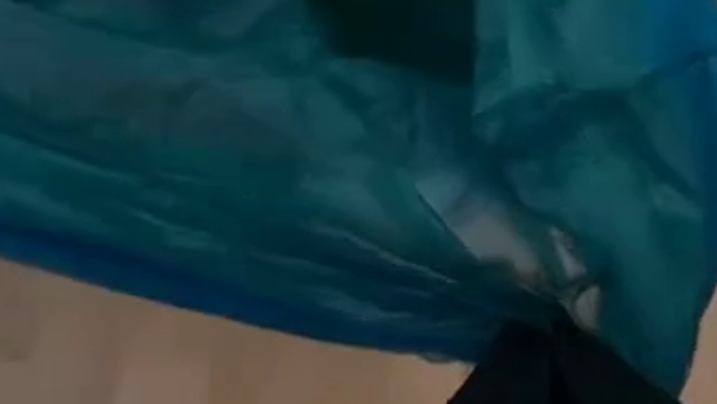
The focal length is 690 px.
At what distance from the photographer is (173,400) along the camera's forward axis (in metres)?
0.368

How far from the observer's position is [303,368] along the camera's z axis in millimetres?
372

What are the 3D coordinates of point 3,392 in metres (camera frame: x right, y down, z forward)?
(-0.171, 0.094, 0.370)

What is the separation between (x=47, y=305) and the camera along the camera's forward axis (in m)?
0.382

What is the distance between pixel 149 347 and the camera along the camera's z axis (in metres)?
0.375

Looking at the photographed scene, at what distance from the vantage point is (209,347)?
375mm

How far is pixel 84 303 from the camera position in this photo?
0.382 m

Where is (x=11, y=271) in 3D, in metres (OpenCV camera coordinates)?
(-0.174, 0.036, 0.388)

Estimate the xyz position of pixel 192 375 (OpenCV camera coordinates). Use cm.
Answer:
(-8.3, 8.9, 37.1)

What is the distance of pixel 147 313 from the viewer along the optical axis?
379mm

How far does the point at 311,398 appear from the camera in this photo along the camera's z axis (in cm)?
36.7

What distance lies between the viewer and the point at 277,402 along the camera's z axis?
36.7 centimetres
